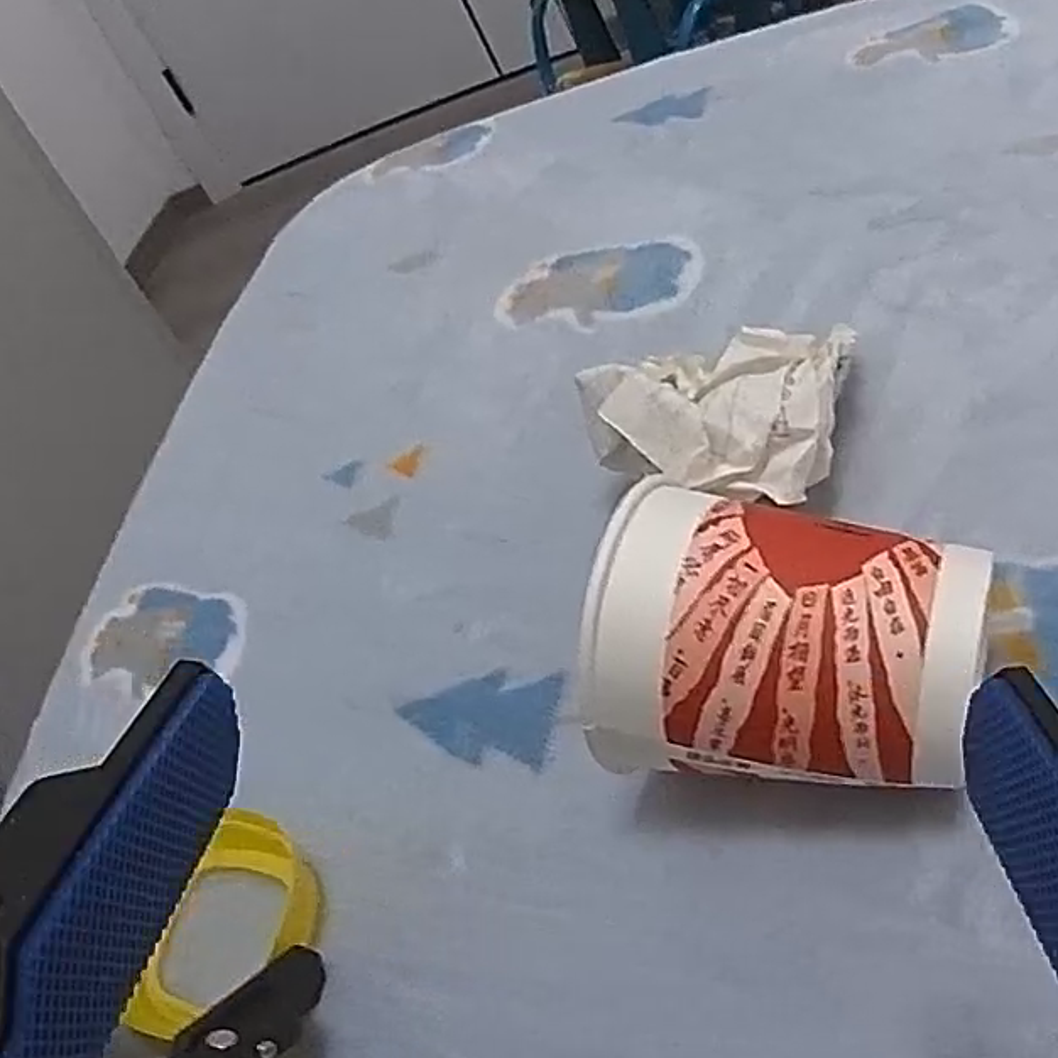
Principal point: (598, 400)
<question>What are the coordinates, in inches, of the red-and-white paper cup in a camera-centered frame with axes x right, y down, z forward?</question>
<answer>1.1, 1.9, 8.0</answer>
